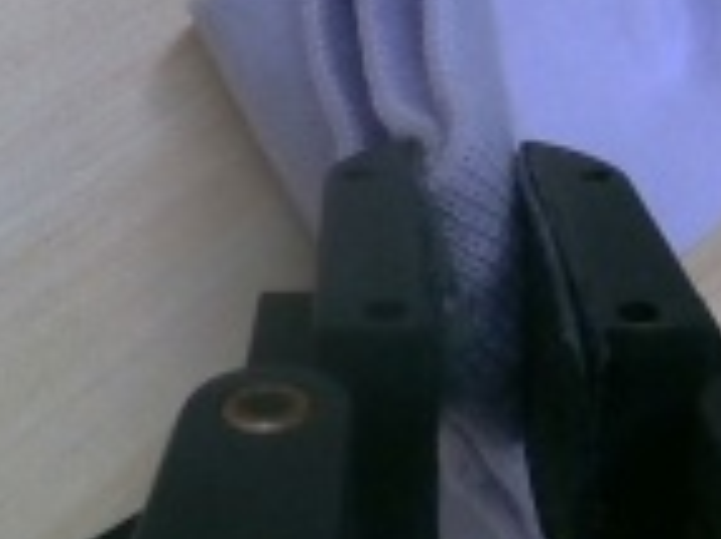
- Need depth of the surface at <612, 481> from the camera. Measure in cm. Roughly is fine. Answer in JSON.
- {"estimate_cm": 8}
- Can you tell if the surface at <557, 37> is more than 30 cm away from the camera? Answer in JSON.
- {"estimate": false}
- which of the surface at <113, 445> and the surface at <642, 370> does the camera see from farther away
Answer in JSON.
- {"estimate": "surface at <113, 445>"}
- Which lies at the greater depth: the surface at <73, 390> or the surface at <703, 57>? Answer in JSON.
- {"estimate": "surface at <703, 57>"}
